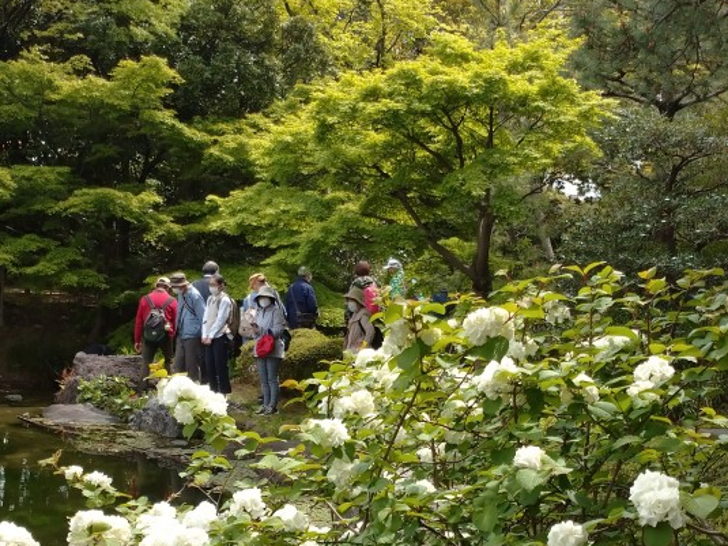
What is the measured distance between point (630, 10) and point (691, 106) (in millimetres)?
6653

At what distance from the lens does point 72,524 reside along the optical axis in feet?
8.22

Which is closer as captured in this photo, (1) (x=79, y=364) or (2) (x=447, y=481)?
(2) (x=447, y=481)

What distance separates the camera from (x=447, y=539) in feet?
8.76

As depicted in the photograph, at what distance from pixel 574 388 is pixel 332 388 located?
953 mm

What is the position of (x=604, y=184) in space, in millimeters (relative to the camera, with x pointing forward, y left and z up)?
(13261, -3090, 1116)

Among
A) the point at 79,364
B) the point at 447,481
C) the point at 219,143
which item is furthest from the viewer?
the point at 219,143

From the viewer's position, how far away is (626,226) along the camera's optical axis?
1228 centimetres

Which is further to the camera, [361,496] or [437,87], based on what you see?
[437,87]

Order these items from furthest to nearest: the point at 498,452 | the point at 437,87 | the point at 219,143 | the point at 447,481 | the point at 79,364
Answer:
the point at 219,143 > the point at 79,364 > the point at 437,87 > the point at 447,481 > the point at 498,452

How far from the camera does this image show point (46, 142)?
1947cm

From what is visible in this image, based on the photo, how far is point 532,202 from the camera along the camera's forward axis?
13.9 m

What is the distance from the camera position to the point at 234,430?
2918mm

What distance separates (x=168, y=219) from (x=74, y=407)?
5371 millimetres

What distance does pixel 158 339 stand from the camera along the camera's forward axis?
12718mm

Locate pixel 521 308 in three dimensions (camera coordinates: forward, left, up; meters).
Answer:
(2.41, -0.37, -0.09)

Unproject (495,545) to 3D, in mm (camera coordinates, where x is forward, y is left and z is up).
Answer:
(2283, -300, -620)

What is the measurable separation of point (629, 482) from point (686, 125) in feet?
32.6

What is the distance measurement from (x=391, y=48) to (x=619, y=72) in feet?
29.3

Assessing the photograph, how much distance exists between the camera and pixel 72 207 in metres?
17.2

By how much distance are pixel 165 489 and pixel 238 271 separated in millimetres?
8865

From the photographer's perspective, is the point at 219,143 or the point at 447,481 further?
the point at 219,143

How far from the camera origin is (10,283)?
2128cm
